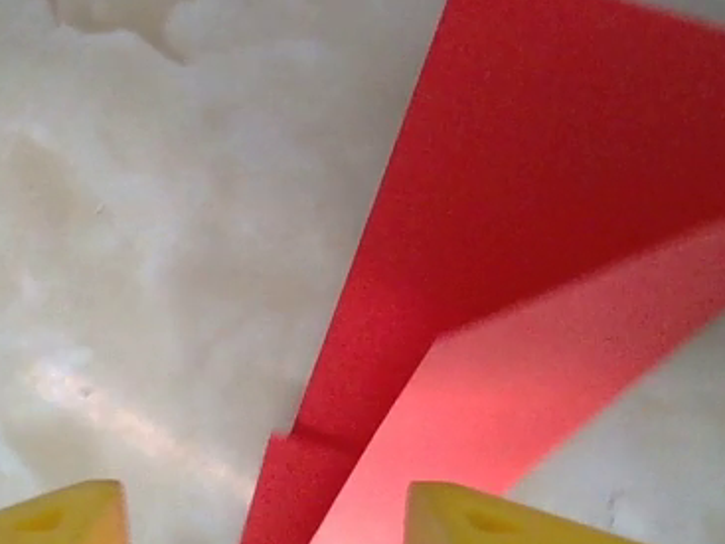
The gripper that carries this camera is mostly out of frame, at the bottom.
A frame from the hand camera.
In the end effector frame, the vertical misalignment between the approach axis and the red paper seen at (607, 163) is 1.8 centimeters up.
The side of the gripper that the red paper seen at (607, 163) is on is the right.
